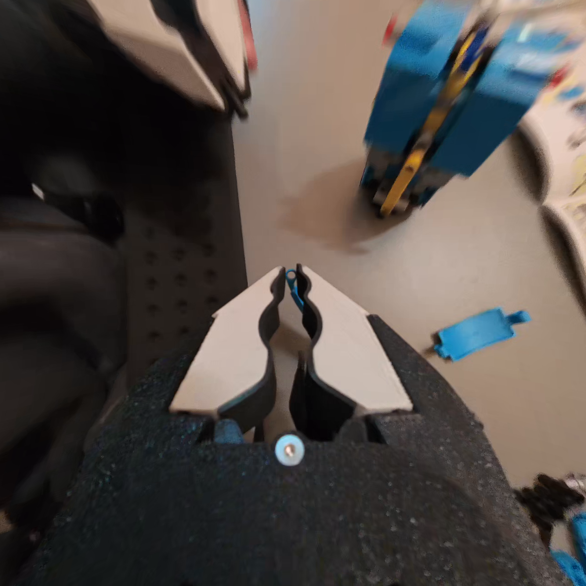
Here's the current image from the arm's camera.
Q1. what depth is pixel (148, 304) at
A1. 19.5 cm

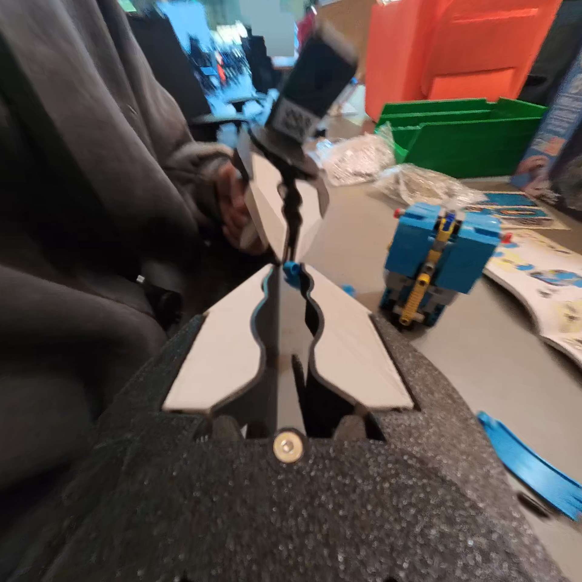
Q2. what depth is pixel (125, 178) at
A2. 19.0 cm

